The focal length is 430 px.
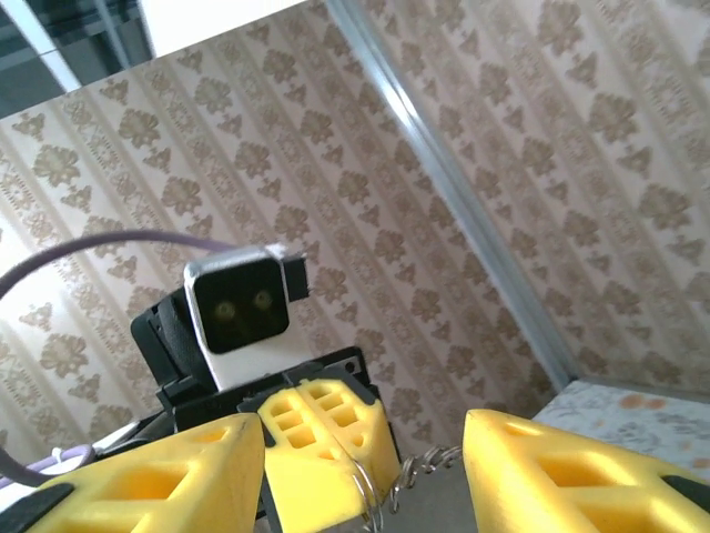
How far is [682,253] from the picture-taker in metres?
0.576

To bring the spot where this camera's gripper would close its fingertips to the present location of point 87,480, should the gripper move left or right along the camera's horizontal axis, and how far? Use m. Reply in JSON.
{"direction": "left", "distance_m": 0.042}

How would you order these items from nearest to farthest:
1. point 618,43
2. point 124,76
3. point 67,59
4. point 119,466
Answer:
1. point 119,466
2. point 618,43
3. point 124,76
4. point 67,59

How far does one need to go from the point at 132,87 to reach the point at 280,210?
1.072 feet

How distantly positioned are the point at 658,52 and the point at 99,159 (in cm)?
80.5

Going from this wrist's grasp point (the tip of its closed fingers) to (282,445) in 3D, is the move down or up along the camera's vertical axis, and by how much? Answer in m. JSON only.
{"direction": "down", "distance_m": 0.029}

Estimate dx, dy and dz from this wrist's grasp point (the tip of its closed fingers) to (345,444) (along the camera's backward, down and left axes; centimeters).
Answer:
(-5.9, 2.7, 0.6)

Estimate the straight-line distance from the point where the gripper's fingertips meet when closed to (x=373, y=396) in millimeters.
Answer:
89

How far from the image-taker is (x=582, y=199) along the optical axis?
26.16 inches

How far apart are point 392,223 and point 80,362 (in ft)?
1.927

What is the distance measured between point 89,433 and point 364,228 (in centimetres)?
57.3

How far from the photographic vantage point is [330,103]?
85.0 cm

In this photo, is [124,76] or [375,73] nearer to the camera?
[124,76]

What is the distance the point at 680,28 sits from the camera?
449 millimetres

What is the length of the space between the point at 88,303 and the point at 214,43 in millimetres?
510

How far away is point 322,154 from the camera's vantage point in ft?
2.738

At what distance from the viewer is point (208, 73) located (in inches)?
30.89

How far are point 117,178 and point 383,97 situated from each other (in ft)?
1.715

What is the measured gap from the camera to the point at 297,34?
84.4cm

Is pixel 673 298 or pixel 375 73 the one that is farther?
pixel 375 73

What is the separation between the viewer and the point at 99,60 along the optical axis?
111.76 inches

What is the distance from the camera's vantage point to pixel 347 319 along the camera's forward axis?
0.812 m

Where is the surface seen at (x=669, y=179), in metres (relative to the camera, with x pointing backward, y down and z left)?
(-0.539, -0.109, -0.391)

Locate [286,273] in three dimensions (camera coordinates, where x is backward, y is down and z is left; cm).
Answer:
(-21.3, 0.4, 3.5)

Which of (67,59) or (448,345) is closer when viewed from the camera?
(448,345)

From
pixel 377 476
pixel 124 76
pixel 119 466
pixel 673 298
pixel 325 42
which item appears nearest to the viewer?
pixel 119 466

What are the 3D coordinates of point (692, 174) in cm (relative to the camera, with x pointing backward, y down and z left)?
(-51.3, -10.9, -40.1)
